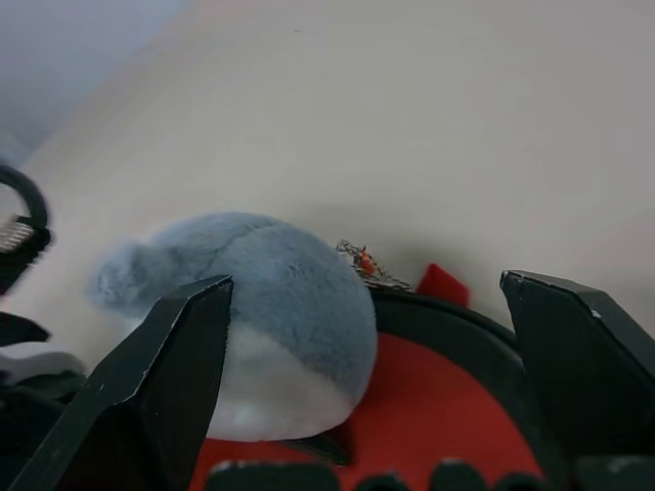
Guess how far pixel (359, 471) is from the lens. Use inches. 5.3 in
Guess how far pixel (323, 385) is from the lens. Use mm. 113 mm
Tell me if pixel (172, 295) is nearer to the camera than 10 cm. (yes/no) yes
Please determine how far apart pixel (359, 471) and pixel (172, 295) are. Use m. 0.095 m
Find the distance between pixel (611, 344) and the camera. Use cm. 6.5 cm
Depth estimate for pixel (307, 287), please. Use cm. 11.3 cm
